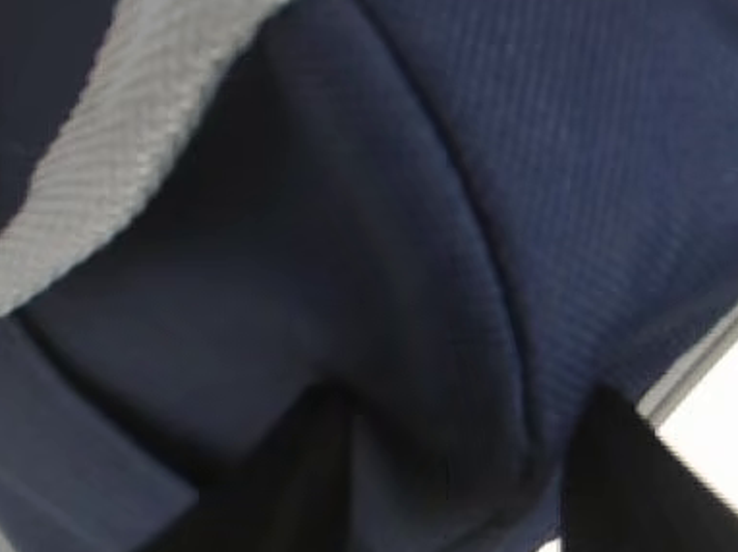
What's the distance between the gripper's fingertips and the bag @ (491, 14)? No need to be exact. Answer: 0.06 m
